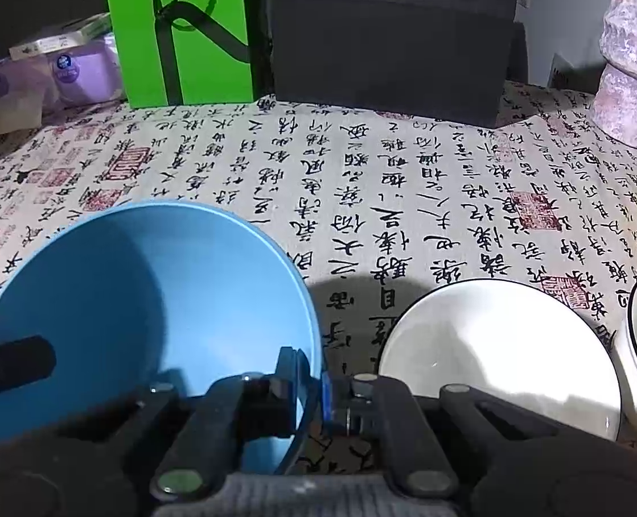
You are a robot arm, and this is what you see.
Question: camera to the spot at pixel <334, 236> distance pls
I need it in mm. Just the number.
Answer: 321

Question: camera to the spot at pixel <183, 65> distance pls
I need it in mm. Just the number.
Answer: 467

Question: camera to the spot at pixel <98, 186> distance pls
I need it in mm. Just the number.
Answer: 382

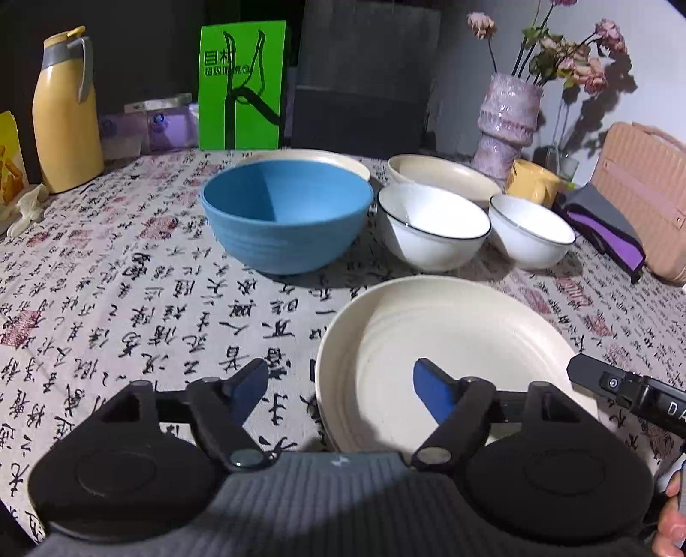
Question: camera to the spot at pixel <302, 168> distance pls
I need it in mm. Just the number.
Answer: 337

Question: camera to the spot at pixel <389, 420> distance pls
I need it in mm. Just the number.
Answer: 183

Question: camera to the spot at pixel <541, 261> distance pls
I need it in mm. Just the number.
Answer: 316

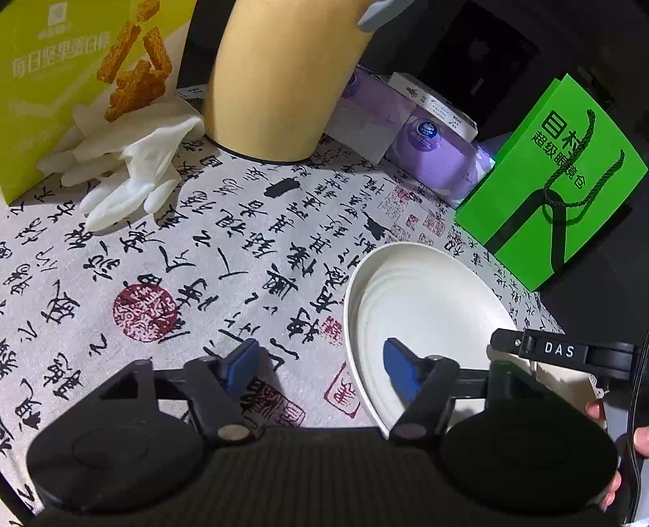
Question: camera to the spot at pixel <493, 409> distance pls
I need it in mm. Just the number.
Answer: 61

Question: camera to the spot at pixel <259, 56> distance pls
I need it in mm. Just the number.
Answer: 217

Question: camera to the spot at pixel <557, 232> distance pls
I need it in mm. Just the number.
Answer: 335

